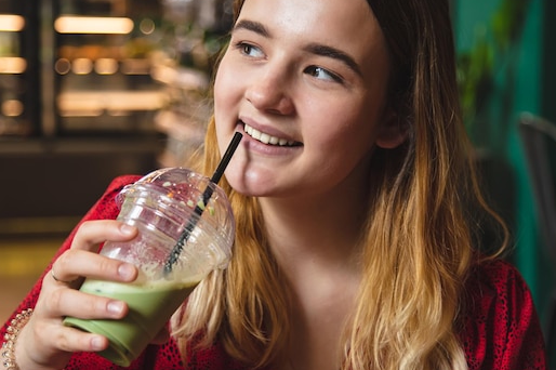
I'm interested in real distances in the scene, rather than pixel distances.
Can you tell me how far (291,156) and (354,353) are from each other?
0.37 metres

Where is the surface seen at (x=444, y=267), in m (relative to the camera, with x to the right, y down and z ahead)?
(0.29, 0.14, 1.67)

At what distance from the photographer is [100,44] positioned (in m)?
7.85

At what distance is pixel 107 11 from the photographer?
7.81 meters

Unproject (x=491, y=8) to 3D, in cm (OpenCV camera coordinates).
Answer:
(105, -87, 471)

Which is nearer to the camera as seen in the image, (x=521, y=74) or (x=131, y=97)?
(x=521, y=74)

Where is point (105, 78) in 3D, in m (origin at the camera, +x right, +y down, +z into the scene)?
(-1.41, -0.87, 7.89)

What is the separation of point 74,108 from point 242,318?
6354mm

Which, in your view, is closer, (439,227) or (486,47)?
(439,227)

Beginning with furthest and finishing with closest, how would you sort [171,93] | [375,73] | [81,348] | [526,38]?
[171,93] > [526,38] > [375,73] > [81,348]

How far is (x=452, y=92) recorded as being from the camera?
1724 mm

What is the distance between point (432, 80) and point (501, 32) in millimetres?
2850

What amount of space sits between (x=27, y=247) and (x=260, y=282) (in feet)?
18.8

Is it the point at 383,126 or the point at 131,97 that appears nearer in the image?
the point at 383,126

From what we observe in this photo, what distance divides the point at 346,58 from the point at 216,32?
447cm

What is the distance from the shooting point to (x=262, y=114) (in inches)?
57.2

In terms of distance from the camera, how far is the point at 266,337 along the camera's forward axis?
1669 mm

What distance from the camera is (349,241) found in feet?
5.72

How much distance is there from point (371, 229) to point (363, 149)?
0.57 feet

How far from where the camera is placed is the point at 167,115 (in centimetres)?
714

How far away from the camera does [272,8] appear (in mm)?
1509

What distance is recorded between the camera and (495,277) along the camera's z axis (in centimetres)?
174

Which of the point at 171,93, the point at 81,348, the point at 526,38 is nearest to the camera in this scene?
the point at 81,348
